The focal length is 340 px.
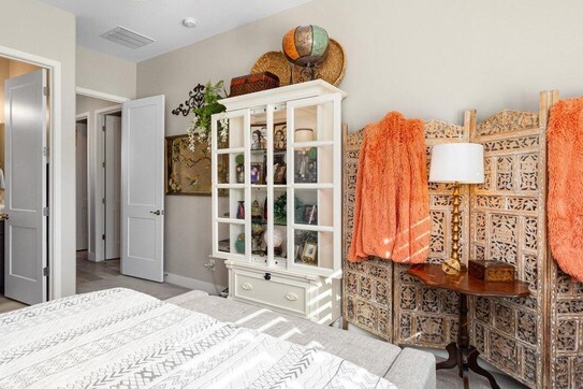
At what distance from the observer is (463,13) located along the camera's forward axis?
234 cm

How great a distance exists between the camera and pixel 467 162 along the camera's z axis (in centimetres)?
198

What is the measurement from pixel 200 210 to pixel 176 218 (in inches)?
17.1

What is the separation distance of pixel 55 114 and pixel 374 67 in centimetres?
297

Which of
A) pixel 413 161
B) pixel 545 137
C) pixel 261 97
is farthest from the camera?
pixel 261 97

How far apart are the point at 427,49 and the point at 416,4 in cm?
36

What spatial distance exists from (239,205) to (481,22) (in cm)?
229

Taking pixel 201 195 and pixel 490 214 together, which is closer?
pixel 490 214

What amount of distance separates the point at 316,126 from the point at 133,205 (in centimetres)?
288

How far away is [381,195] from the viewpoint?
2361 millimetres

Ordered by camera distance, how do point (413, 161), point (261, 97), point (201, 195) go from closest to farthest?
point (413, 161), point (261, 97), point (201, 195)

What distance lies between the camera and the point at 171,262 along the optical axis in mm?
4157

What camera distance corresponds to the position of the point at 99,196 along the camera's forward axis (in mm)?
5451

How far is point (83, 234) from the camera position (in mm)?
6067

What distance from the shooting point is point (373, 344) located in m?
1.37

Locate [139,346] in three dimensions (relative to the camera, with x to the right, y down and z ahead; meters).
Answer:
(-0.52, 0.52, 1.15)

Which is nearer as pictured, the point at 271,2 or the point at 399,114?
the point at 399,114

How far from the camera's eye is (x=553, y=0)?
2068mm

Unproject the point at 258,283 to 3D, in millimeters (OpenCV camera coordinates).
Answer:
(-287, 760, 2911)

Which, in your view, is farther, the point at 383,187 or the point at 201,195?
the point at 201,195

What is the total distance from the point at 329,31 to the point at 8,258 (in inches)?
158

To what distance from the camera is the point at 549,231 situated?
1891mm

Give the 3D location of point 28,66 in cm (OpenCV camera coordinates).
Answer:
(-307, -150, 392)
